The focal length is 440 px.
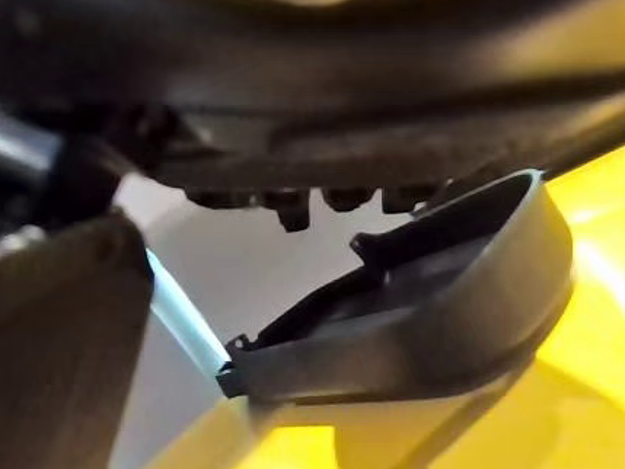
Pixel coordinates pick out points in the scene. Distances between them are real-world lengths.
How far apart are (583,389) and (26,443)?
0.143 m

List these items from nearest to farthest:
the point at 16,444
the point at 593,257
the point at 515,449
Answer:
1. the point at 16,444
2. the point at 515,449
3. the point at 593,257

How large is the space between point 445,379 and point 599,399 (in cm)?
4.2

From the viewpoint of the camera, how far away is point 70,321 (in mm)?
57

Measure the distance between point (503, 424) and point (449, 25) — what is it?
0.129 metres

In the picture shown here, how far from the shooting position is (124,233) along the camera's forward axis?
0.207 feet

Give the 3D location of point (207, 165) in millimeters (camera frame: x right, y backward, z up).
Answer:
(-15, -62, 10)

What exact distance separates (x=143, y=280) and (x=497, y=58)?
57 millimetres

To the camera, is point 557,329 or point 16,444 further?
point 557,329

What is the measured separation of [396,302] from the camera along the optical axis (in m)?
0.269

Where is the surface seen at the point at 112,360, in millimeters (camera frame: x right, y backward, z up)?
(-32, -66, -20)

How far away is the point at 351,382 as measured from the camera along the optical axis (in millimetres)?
166

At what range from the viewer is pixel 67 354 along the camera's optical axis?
0.191ft

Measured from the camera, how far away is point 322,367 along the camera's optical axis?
17.3cm

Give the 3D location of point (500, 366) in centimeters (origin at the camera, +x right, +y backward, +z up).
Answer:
(6.2, -15.0, -4.4)

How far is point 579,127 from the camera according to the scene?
64 mm

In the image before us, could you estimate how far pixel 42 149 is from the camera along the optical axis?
2.11 inches

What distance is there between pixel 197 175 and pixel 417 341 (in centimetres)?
10.6

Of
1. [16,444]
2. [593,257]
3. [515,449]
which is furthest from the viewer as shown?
[593,257]

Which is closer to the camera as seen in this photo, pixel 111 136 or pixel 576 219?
pixel 111 136

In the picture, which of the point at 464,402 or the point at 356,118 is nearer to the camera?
the point at 356,118

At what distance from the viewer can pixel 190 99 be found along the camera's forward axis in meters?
0.054
